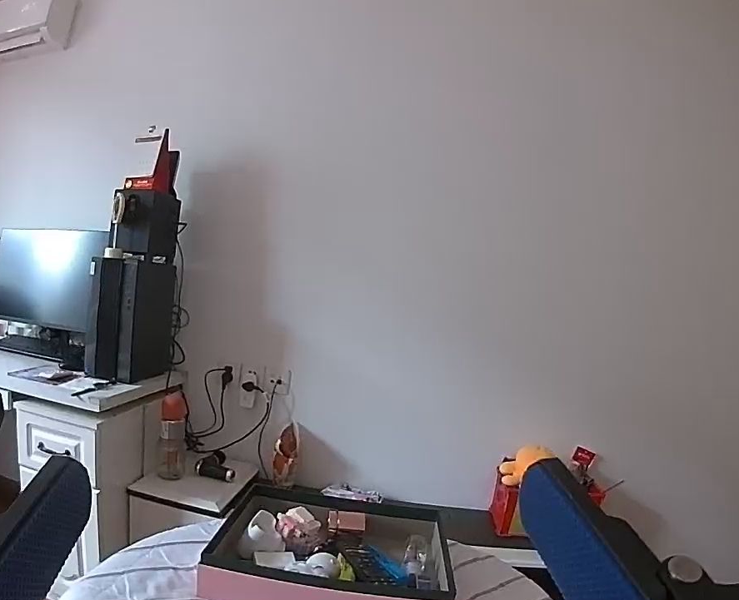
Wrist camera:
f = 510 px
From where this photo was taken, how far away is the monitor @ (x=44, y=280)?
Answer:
The camera is 1.55 m from the monitor @ (x=44, y=280).
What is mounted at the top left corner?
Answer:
It is a white wall-mounted air conditioner.
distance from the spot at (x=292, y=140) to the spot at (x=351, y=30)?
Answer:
Close to 0.48 m.
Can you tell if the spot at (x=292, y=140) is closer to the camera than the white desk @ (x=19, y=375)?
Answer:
no
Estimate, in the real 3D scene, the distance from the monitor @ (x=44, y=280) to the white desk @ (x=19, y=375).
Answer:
Around 0.48 m, point to point.
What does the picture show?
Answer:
A room with a plain pale wall, a white desk with a computer on the left, and an open box of small items at the bottom, between two blue and black gripper fingers.
